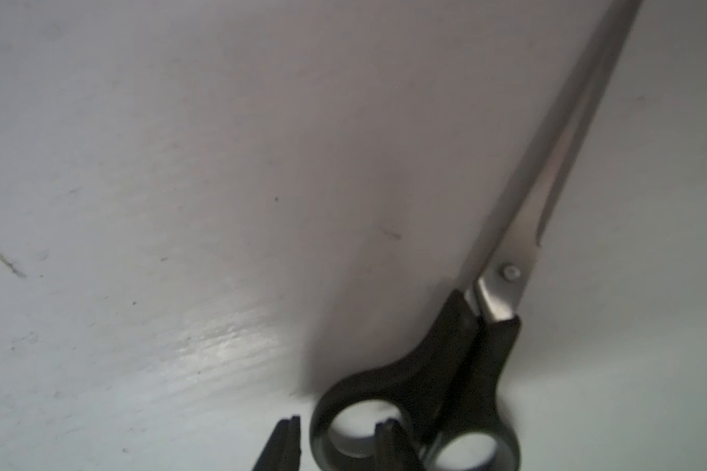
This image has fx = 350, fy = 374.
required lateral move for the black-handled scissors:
right
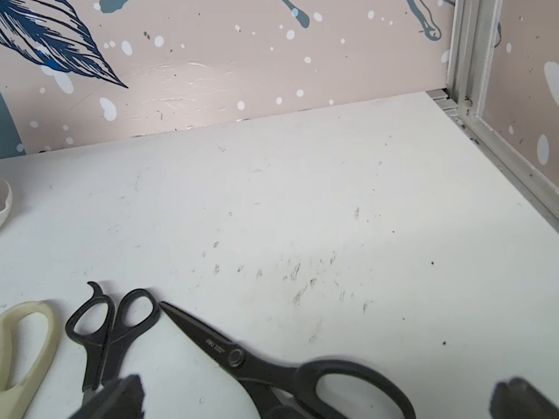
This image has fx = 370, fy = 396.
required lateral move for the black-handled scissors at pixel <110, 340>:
left
